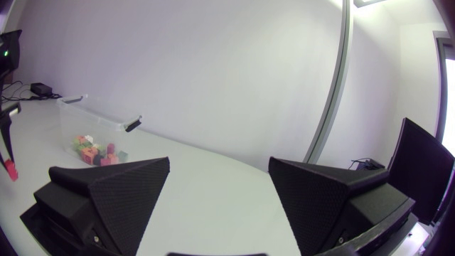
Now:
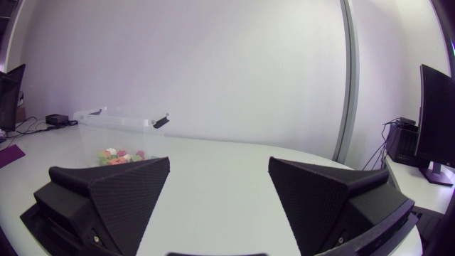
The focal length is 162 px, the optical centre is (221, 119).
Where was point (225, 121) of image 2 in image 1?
[196, 126]
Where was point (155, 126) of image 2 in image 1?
[127, 130]
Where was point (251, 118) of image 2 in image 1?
[221, 128]
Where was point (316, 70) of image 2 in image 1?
[296, 95]
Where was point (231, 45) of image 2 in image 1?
[218, 55]
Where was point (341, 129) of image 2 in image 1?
[305, 158]
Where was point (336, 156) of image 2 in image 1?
hidden
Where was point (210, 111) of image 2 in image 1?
[184, 113]
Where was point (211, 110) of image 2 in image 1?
[185, 113]
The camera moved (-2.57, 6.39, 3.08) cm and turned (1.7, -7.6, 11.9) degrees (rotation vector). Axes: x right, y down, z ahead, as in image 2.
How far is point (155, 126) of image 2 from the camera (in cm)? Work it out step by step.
Same point in image 1: (127, 130)
Lens distortion: too large to triangulate
Depth ≈ 37.2 cm
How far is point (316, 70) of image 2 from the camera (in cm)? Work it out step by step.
Same point in image 1: (296, 95)
Lens distortion: too large to triangulate
Depth ≈ 74.3 cm
